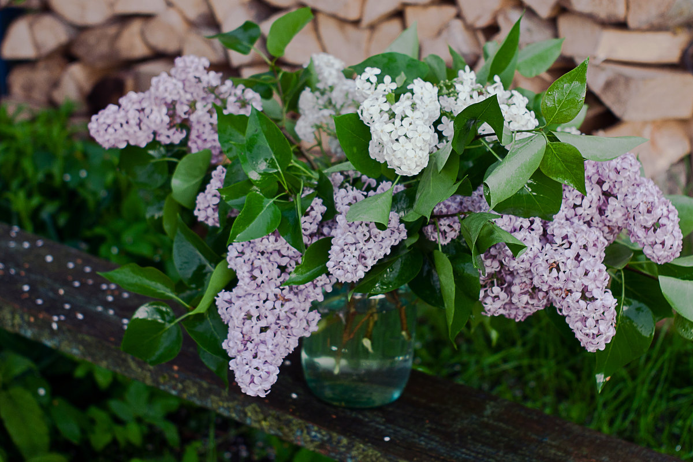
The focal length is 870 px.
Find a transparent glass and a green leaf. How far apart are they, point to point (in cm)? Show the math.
Transparent glass: at (360, 349), depth: about 92.0 cm
Green leaf: at (600, 145), depth: about 73.3 cm
Difference across the image: about 28.0 cm
Depth difference = 92.0 - 73.3 = 18.7 cm
Total distance = sqrt(difference across the image^2 + depth difference^2) = sqrt(28.0^2 + 18.7^2) = 33.7 cm
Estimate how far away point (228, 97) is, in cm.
87.9
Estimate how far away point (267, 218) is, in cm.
75.1
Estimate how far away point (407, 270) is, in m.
0.79
